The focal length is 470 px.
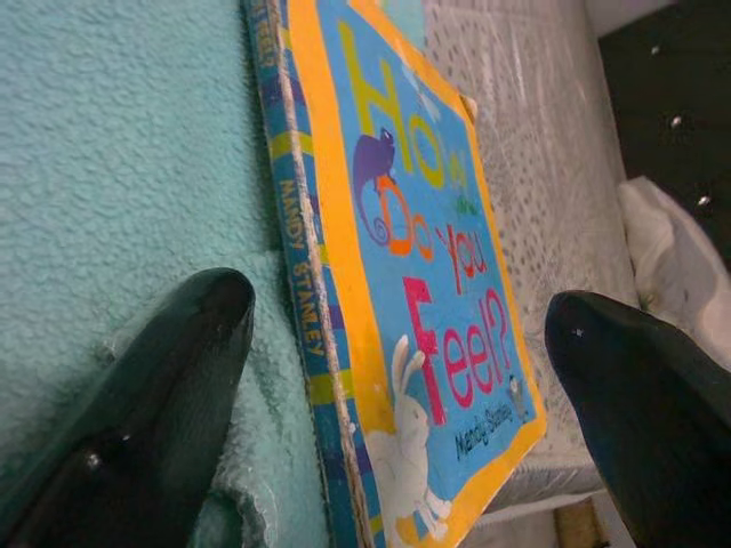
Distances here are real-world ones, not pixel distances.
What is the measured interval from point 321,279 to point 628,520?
0.08m

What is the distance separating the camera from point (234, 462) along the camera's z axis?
0.282ft

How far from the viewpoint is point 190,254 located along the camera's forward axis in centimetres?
10.2

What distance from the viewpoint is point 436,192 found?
205mm

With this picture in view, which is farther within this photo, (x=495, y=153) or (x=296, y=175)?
(x=495, y=153)

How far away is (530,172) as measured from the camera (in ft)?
1.35

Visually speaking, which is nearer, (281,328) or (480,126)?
(281,328)

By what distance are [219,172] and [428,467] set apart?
0.10 meters

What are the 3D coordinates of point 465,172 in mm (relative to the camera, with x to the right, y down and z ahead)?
(50, -54, 250)

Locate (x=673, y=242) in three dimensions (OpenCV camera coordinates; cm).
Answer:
(56.2, -5.8, 86.5)

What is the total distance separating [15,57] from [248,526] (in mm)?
93

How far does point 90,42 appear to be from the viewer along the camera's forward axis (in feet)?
0.30

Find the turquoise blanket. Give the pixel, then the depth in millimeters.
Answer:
(126,148), 95 millimeters

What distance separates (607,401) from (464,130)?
214mm

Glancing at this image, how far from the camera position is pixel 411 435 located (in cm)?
13.4

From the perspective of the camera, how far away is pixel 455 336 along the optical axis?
0.18 metres

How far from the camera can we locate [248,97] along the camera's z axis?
124mm

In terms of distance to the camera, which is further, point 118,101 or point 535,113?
point 535,113
